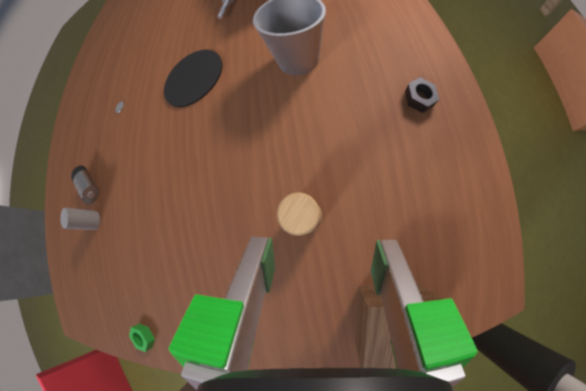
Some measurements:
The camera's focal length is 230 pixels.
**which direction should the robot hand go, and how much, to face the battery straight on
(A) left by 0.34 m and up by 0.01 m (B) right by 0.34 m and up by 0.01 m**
(A) left by 0.34 m and up by 0.01 m

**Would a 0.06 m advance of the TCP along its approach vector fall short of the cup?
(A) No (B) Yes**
(B) Yes

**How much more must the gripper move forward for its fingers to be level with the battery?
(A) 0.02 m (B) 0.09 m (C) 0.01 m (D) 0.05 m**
(B) 0.09 m

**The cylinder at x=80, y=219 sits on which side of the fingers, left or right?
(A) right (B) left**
(B) left

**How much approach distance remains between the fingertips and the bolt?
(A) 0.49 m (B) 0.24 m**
(B) 0.24 m

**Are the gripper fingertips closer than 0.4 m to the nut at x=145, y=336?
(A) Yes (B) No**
(A) Yes

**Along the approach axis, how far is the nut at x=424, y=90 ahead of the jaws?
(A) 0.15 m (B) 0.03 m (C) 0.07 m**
(A) 0.15 m

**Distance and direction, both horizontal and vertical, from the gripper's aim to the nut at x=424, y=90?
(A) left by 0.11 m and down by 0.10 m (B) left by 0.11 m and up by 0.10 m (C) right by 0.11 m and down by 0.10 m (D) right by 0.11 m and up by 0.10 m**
(D) right by 0.11 m and up by 0.10 m

